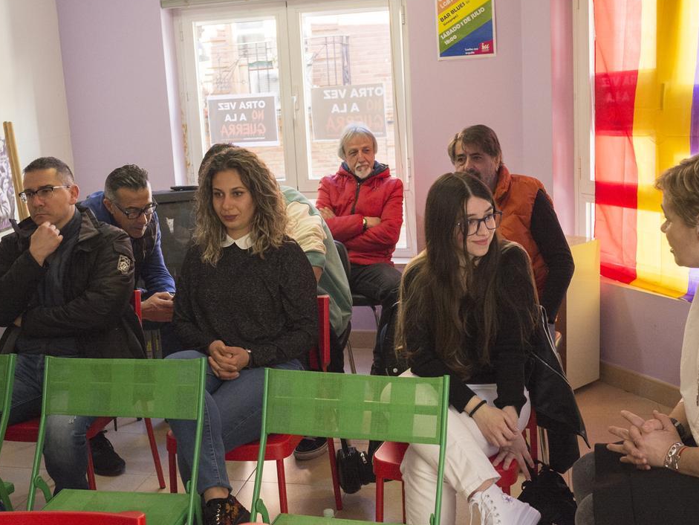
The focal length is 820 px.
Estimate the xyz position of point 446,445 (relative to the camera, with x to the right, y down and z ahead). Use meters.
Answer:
(0.28, 0.52, 2.34)

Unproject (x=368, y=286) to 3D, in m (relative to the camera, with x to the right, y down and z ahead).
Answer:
(0.10, 0.13, 4.38)

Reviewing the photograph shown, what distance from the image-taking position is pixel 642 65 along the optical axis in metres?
3.94

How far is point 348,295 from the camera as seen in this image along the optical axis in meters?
3.47

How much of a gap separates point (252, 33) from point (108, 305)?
276cm

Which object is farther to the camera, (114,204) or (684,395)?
(114,204)

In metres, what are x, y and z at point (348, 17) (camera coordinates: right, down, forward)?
(-0.01, -1.51, 5.10)

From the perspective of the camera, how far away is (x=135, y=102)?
17.2 feet

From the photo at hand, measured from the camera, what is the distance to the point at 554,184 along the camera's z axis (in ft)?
14.7

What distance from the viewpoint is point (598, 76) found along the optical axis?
428cm

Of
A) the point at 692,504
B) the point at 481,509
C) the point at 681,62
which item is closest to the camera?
the point at 692,504

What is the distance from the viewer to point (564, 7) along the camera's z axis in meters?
4.40

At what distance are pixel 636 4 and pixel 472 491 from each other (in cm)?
267

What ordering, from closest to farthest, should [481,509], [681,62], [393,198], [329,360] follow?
[481,509] → [329,360] → [681,62] → [393,198]

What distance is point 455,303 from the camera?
8.39 ft

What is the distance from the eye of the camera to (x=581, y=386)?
4256mm

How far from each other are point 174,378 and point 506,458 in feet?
3.31

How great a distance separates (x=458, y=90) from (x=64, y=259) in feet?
8.54

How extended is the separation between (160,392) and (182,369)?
10cm

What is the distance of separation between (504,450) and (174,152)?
3.46 m

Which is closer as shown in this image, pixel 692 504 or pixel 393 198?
pixel 692 504

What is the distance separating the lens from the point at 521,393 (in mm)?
2522

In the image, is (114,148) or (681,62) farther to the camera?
(114,148)
